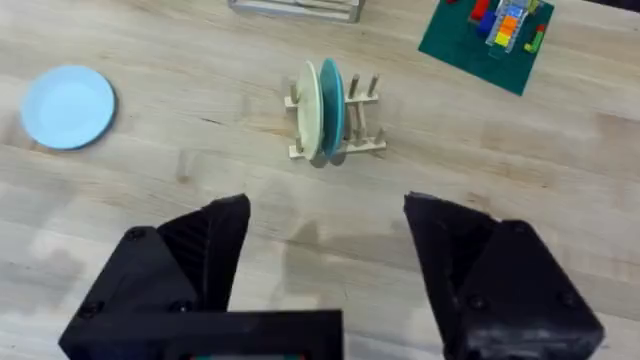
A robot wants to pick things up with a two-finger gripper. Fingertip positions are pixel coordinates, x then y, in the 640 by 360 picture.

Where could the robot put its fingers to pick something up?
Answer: [[293, 112], [339, 108]]

